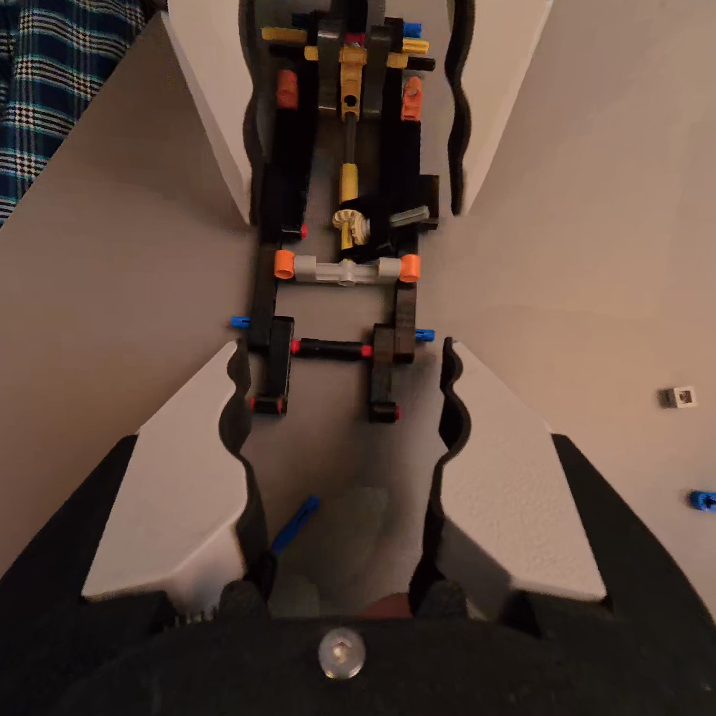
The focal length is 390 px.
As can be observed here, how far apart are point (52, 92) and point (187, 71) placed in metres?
0.109

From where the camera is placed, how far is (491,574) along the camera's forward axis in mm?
63

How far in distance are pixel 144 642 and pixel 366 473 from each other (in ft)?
0.358

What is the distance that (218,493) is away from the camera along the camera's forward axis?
7.3 cm

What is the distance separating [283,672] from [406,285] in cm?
13.5

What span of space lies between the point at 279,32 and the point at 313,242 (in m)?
0.091

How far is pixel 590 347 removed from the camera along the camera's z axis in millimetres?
165

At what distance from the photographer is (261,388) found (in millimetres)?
156

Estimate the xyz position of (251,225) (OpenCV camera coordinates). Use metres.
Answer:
(-0.045, -0.055, 0.169)

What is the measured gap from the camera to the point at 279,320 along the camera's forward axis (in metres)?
0.155

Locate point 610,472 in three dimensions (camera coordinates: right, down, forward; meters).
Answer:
(0.099, 0.045, 0.156)

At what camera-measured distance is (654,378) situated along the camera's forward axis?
0.164 meters

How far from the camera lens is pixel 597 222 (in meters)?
0.176

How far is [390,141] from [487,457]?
14.1 centimetres

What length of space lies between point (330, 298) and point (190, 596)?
12.2 centimetres

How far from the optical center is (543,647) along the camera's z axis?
49 millimetres

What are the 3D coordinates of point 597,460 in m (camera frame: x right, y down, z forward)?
(0.094, 0.041, 0.156)

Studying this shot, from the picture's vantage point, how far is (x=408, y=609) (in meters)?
0.142
